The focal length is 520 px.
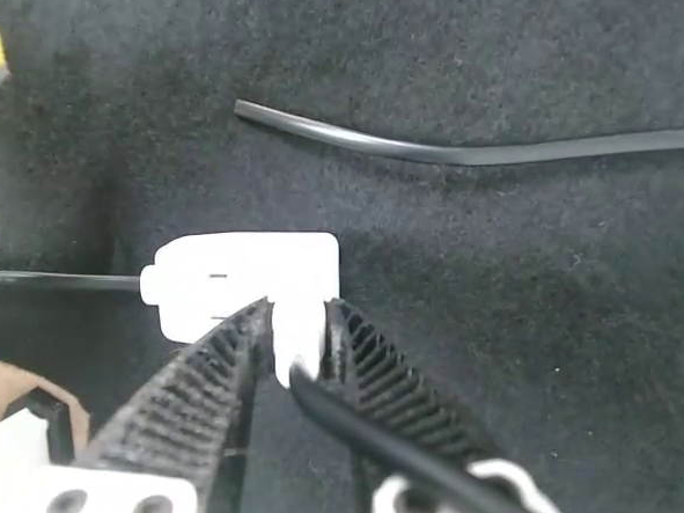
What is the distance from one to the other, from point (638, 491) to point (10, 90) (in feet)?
0.723

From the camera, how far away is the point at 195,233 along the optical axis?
0.158 metres

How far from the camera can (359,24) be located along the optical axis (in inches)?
5.50

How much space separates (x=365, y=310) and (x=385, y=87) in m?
0.063

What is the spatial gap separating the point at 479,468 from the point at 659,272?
92mm

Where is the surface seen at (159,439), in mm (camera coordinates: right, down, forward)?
(-30, 30, 87)

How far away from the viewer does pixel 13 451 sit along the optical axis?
16.8 cm

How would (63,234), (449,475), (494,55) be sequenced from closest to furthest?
(449,475) → (494,55) → (63,234)

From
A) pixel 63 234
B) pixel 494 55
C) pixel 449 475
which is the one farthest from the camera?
pixel 63 234

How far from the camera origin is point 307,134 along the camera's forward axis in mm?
147

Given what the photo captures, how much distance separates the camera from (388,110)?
0.143 m

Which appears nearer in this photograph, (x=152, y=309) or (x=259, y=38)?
(x=259, y=38)

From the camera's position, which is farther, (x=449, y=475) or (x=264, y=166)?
(x=264, y=166)

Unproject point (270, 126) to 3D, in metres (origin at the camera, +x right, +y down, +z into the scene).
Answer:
(-0.020, -0.037, 0.148)

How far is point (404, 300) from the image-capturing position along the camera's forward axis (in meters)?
0.153

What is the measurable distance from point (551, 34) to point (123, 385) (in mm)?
163

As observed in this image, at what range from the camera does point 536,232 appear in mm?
144

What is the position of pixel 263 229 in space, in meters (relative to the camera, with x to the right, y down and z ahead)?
(-0.023, -0.008, 0.155)

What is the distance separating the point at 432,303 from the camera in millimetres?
152

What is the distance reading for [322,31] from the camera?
0.463 feet

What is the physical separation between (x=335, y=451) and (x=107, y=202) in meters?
0.104

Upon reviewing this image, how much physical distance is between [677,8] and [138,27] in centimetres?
14.1
